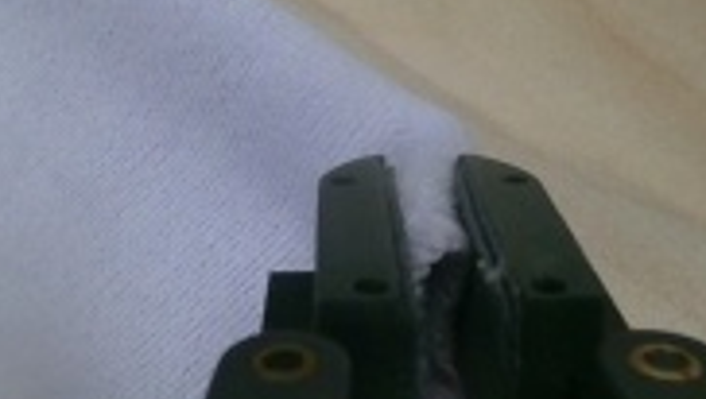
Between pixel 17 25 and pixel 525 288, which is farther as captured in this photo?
pixel 17 25

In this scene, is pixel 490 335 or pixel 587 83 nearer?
pixel 490 335

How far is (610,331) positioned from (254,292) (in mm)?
52

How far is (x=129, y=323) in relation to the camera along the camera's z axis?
0.384 feet

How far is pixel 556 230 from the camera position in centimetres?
8.4

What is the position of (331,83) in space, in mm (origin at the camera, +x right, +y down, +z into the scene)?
(-3, -18, 129)

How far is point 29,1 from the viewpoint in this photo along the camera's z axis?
16.0 centimetres

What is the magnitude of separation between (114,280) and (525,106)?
70mm

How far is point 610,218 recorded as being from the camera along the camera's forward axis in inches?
4.99

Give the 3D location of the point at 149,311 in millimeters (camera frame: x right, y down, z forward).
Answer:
(-28, 15, 117)

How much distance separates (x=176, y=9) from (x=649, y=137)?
82mm

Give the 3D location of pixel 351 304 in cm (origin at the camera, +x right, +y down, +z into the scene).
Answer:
(0.0, 0.9, 7.5)

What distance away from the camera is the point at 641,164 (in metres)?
0.129

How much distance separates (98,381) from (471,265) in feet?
0.182

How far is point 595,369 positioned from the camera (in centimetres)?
6.9

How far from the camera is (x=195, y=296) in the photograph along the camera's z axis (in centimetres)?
11.6

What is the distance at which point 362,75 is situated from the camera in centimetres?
13.2

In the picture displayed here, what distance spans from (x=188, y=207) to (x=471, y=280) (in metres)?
0.052

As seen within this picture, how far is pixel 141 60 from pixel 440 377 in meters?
0.078

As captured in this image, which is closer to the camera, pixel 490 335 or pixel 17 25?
pixel 490 335

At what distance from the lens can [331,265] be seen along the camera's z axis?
8.1 cm
